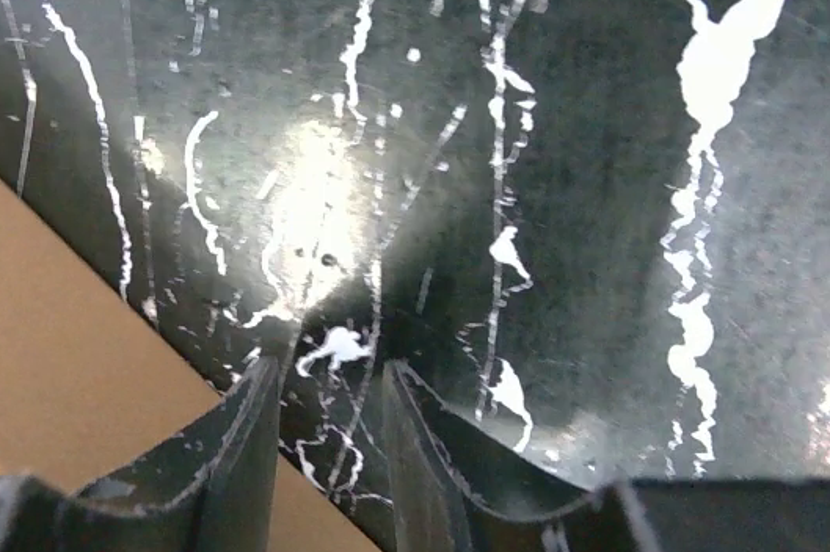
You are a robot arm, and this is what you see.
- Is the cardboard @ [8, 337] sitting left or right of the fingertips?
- Left
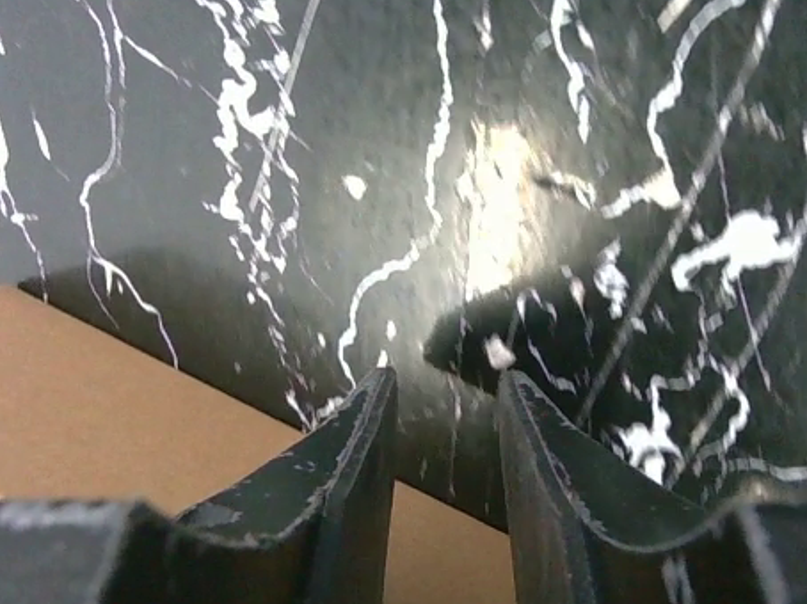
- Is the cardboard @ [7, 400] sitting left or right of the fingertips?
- Left
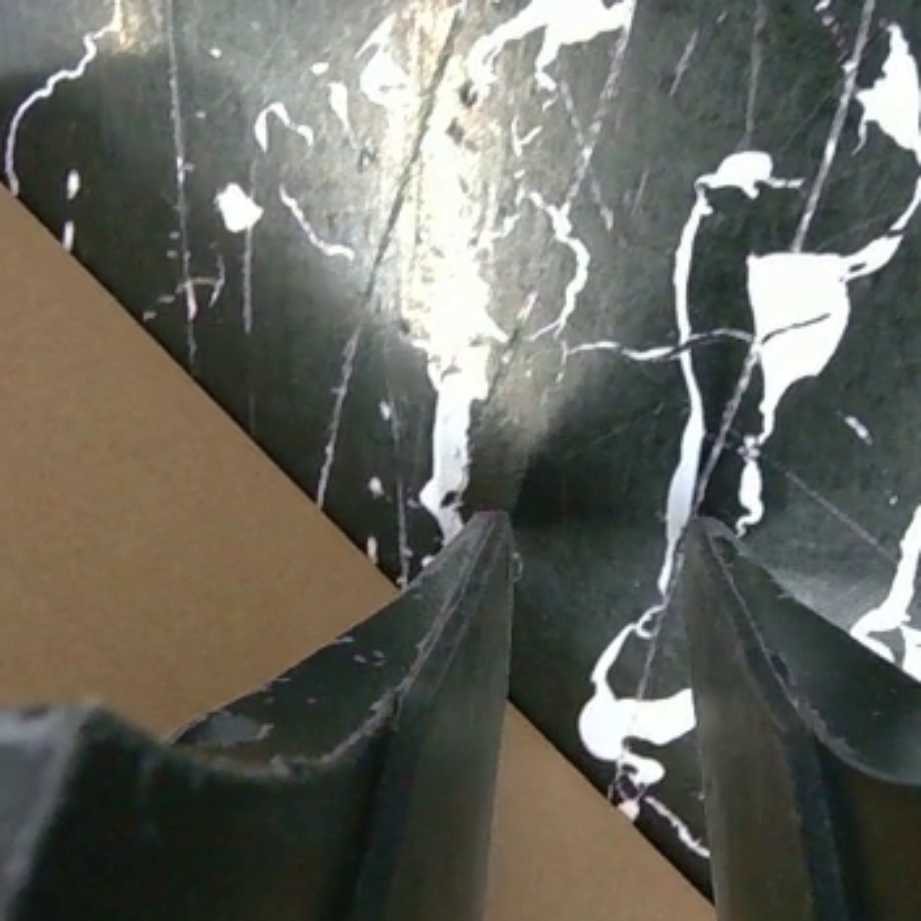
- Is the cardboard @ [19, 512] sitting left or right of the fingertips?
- Left
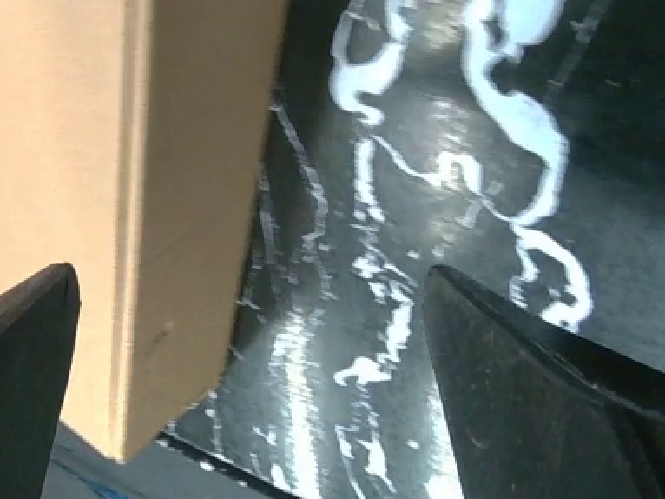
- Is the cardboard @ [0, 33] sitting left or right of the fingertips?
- Left
